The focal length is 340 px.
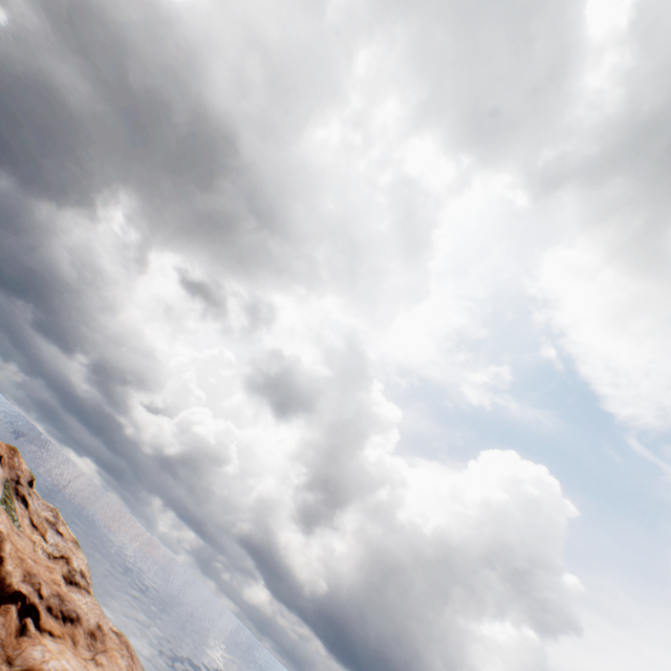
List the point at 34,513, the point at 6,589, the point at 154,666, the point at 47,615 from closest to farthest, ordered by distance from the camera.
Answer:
the point at 6,589
the point at 47,615
the point at 34,513
the point at 154,666

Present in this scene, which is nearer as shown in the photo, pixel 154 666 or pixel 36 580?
pixel 36 580

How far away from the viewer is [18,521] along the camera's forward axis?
38906 mm

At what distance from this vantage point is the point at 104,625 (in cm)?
3722

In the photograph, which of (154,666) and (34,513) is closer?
(34,513)

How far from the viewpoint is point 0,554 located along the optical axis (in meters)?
28.9

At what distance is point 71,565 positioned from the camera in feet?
142

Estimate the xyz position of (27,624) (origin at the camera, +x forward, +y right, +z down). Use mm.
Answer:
(29266, -26842, 25196)

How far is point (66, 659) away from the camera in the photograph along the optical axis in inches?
1180

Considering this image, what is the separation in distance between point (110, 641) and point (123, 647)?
2.15m

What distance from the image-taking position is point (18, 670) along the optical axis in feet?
86.4

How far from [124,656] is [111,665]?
9.65 ft

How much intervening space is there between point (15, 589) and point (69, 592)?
9.11 meters

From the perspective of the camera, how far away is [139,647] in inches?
3132

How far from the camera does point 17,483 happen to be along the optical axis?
41844mm

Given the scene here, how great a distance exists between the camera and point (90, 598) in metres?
43.5

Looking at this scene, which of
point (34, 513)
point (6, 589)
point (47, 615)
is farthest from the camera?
point (34, 513)

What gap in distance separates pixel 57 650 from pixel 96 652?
20.2ft

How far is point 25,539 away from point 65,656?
14583 mm

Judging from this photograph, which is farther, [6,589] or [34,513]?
[34,513]

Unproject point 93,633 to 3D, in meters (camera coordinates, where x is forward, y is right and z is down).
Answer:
(35.44, -25.53, 31.51)

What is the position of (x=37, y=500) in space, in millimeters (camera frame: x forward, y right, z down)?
(44469, -39535, 21887)

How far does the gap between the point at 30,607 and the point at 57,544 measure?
1666 cm
